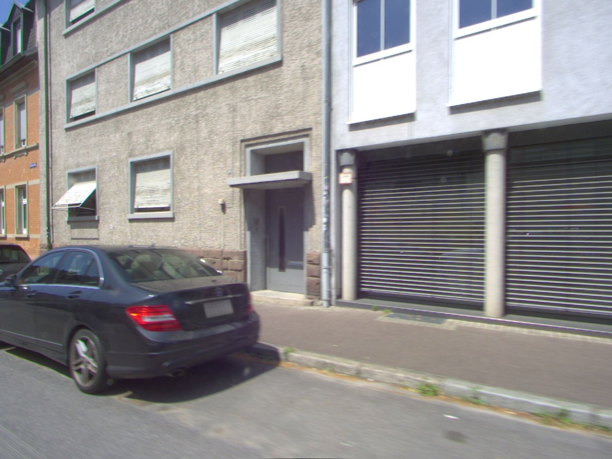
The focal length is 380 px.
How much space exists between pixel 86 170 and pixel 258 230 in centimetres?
764

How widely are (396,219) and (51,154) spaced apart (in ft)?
41.6

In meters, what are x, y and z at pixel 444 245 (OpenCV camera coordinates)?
(2.37, 0.27, 6.46)

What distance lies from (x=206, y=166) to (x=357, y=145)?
3936mm

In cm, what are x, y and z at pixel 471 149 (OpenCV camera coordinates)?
(265, -124, 607)

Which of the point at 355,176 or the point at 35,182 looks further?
the point at 35,182

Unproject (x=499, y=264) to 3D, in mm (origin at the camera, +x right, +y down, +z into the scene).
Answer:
(2881, 502, 5606)

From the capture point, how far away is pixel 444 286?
648cm

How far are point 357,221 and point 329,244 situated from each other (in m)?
0.73

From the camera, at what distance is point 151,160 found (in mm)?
10416

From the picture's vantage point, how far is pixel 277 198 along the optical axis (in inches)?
331

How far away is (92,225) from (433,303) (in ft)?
34.8

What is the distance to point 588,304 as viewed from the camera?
5.40m

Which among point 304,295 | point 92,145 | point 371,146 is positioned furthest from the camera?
point 92,145

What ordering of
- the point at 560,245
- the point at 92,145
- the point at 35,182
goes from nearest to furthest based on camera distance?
the point at 560,245, the point at 92,145, the point at 35,182

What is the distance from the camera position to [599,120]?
5.12 metres

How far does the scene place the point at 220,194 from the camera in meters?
8.72

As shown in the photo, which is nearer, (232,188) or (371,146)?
(371,146)

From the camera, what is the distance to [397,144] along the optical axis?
660 centimetres

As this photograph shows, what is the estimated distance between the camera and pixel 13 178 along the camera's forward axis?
1552cm

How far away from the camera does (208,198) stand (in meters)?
8.93

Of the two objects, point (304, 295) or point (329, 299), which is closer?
point (329, 299)

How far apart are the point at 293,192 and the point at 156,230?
14.0 ft
